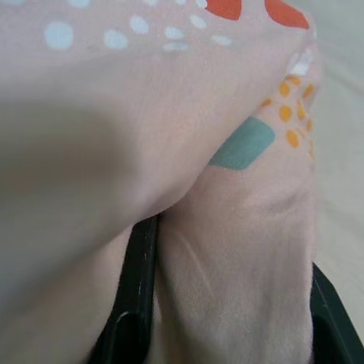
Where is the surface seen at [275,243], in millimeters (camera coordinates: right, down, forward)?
(23, 15, 77)

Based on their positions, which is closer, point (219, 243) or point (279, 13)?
point (219, 243)

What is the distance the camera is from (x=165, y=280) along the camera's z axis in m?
0.077

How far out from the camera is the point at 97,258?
0.071 m

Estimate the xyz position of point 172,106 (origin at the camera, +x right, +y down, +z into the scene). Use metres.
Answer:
(-0.002, -0.017, 0.068)

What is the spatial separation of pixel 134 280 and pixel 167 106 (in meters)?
0.041

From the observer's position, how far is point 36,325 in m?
0.063

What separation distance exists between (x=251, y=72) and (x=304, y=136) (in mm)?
31

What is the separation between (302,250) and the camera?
0.240 ft

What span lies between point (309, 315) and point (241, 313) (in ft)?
0.046

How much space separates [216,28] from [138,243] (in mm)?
65

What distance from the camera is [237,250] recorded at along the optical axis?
0.077 metres

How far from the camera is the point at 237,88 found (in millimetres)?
81

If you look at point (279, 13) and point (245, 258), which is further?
point (279, 13)

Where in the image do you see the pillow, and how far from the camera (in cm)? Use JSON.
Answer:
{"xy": [232, 227], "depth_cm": 8.0}

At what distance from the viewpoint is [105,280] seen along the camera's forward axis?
0.070 meters

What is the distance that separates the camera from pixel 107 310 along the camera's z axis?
2.64 inches
